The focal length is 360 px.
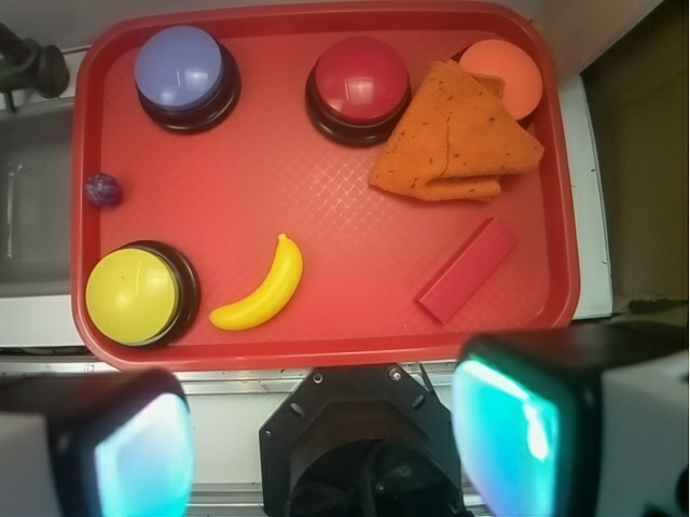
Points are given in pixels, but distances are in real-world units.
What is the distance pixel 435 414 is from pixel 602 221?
8.59 inches

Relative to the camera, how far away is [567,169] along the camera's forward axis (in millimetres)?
277

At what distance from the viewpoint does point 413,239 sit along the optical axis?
286 mm

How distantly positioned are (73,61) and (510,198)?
1.338ft

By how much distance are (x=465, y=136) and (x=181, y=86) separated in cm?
21.6

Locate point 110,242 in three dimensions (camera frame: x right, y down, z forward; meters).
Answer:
(-0.179, -0.017, 0.286)

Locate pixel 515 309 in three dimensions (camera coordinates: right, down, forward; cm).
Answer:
(15.2, 3.7, 28.2)

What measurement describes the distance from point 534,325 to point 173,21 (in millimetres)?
390

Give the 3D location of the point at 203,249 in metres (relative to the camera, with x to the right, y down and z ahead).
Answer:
(-0.101, -0.012, 0.286)

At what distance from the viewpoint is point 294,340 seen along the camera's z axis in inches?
11.07

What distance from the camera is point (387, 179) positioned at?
11.00 inches

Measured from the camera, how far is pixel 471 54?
26.3cm

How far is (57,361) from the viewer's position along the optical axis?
0.933ft

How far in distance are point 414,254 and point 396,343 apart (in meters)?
0.07

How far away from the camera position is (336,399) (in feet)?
0.85

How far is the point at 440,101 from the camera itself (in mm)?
255

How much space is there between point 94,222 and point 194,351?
0.444ft

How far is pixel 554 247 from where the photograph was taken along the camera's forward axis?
0.922 ft
